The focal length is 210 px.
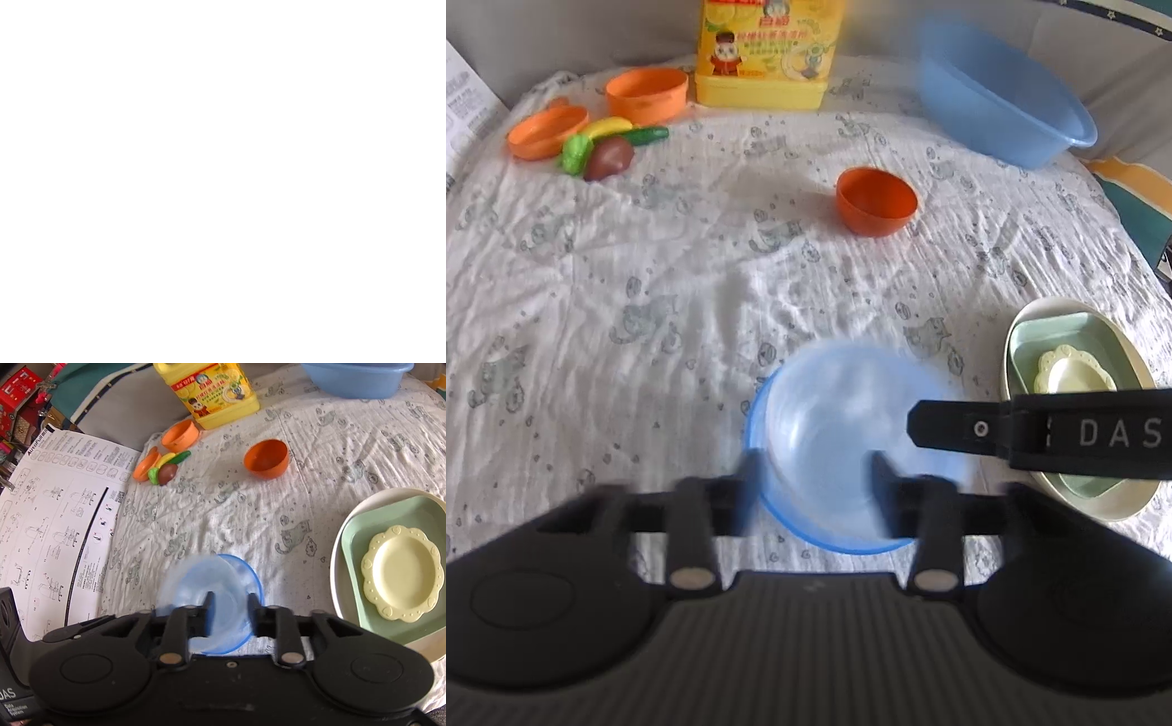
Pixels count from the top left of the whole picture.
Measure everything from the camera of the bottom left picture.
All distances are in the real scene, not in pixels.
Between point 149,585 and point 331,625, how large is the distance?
30.8cm

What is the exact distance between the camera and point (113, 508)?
1.750 ft

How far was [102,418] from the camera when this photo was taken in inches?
20.61

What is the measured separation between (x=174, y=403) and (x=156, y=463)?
239 millimetres

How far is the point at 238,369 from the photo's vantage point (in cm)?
29.4

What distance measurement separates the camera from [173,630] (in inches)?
2.84

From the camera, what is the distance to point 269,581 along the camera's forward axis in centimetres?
23.1

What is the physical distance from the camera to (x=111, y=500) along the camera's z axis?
0.538 meters

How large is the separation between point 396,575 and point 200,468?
1.185 feet

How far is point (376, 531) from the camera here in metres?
0.184

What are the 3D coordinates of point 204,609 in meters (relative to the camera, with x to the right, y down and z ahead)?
(-0.013, 0.032, 0.102)

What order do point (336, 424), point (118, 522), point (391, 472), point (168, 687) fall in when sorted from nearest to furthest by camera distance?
point (168, 687), point (391, 472), point (336, 424), point (118, 522)

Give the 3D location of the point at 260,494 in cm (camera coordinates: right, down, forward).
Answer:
(4.1, -7.5, 28.9)

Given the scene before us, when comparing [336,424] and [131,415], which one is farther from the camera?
[131,415]

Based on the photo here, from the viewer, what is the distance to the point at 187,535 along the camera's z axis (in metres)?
0.323

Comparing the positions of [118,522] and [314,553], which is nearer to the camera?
[314,553]

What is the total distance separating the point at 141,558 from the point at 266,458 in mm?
278
